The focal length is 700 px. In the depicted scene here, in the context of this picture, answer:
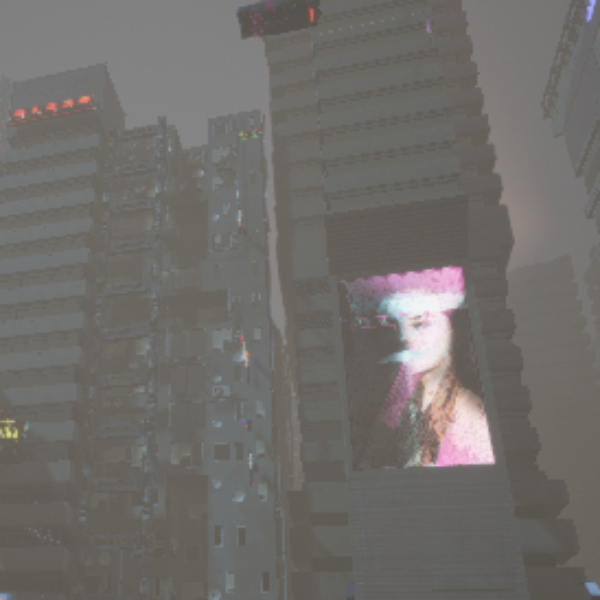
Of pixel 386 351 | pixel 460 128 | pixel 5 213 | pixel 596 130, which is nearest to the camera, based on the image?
pixel 5 213

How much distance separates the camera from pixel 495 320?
176 feet

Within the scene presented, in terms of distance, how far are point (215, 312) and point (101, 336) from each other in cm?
942

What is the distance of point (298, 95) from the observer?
221ft

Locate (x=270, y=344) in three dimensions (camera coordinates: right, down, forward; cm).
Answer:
(-259, 363, 5545)

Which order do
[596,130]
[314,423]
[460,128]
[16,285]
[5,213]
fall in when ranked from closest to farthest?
[314,423] < [16,285] < [5,213] < [460,128] < [596,130]

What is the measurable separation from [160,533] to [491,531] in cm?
2102

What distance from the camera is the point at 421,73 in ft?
191

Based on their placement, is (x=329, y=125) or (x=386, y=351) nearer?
(x=329, y=125)

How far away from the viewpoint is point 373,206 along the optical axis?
52.3 meters

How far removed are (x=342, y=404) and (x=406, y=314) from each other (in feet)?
66.8

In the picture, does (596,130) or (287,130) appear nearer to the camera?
(287,130)

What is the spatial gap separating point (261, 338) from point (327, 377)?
5548mm

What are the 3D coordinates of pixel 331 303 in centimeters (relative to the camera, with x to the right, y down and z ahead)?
(181, 47, 5176)

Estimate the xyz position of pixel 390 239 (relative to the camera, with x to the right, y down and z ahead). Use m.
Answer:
(5.71, -3.83, 52.61)

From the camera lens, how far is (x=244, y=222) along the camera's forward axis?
58.4m

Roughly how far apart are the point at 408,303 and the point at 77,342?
32.7 meters

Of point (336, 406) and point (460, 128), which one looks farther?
point (460, 128)

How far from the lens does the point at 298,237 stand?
59008 millimetres

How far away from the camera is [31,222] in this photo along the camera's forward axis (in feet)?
188

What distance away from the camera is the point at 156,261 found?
2165 inches

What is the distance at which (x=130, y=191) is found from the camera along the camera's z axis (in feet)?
202

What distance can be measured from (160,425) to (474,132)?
3452 cm
